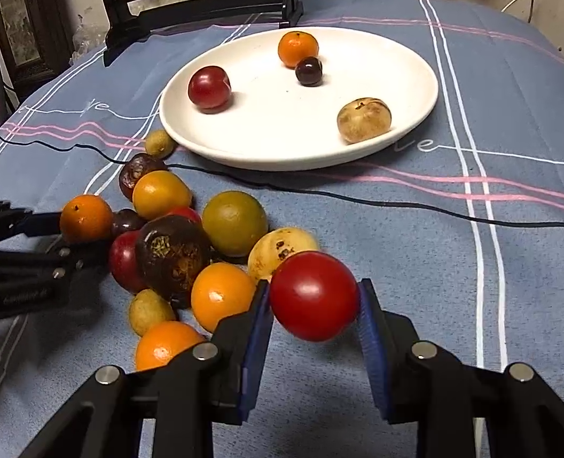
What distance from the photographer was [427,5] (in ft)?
1.397

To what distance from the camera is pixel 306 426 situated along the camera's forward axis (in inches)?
5.25

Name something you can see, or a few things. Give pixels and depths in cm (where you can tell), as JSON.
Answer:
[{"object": "orange", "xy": [86, 218], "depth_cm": 20.5}, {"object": "blue plaid cloth", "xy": [532, 231], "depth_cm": 16.5}, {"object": "red tomato", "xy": [314, 294], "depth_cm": 10.3}, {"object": "thin black cable", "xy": [478, 219]}]

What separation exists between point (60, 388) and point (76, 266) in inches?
3.14

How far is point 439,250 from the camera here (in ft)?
0.577

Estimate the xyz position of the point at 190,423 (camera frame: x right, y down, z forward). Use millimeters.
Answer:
(-19, 38, 55)

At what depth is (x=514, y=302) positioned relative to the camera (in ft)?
0.480

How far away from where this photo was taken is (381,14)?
1.353 feet

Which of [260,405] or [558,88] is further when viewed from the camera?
[558,88]

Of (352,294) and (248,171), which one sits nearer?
(352,294)

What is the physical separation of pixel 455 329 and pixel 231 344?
124 millimetres

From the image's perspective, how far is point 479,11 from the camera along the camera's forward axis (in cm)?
40.5

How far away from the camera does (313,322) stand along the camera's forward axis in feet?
0.338

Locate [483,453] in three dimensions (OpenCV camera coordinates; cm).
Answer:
(8.9, 10.8, 10.4)

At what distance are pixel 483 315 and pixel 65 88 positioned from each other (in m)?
0.629

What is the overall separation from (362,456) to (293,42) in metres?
0.355

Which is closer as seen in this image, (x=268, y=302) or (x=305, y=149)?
(x=268, y=302)

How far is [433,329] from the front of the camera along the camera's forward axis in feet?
0.499
